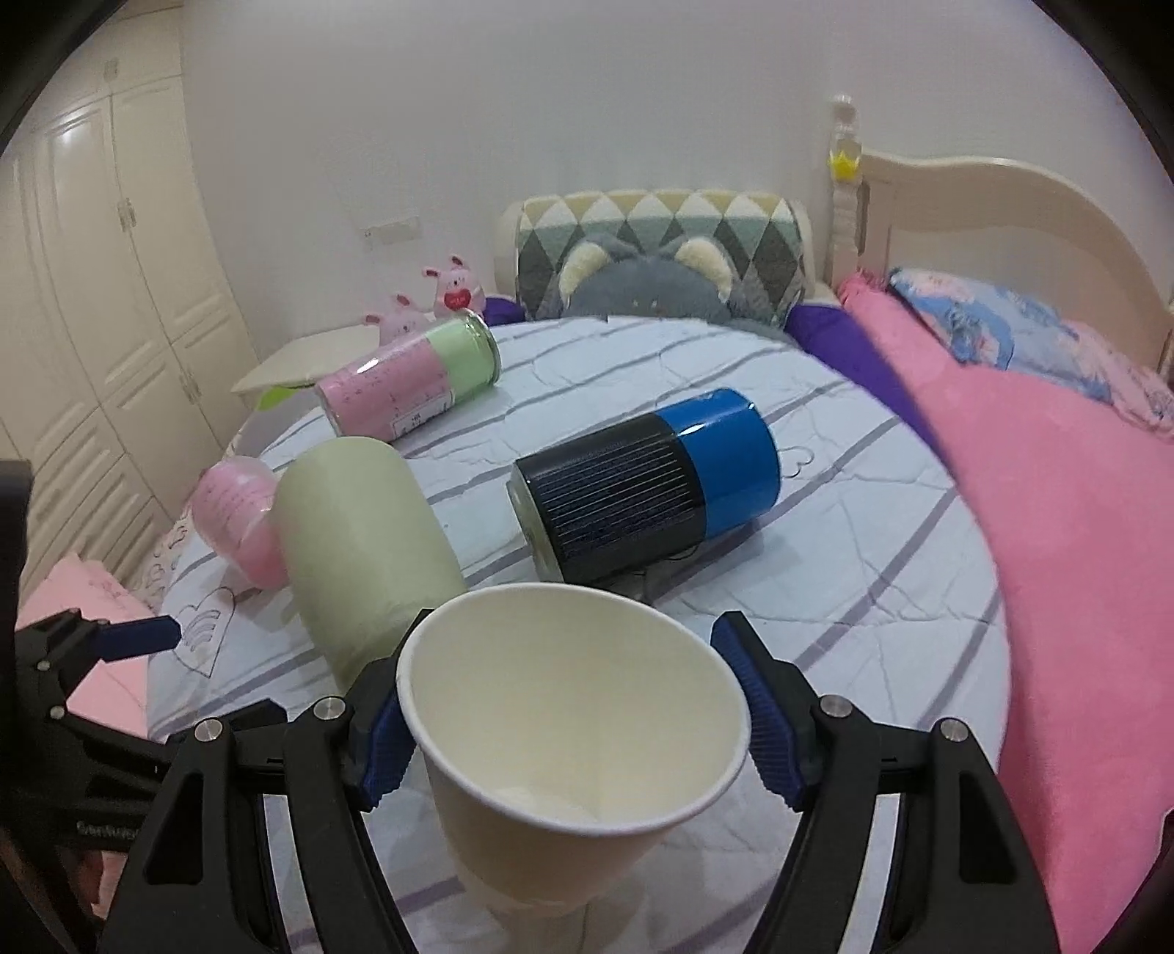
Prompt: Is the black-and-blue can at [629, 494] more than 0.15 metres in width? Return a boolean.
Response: false

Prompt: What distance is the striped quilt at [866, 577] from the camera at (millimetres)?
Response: I'd estimate 181 millimetres.

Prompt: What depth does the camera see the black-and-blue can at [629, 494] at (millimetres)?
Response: 173 millimetres, roughly.

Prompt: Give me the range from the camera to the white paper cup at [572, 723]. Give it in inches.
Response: It's 4.3 inches away.

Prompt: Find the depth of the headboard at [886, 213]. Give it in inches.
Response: 29.8 inches or so.

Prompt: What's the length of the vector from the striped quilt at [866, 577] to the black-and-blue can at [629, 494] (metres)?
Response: Straight line: 0.123 metres.

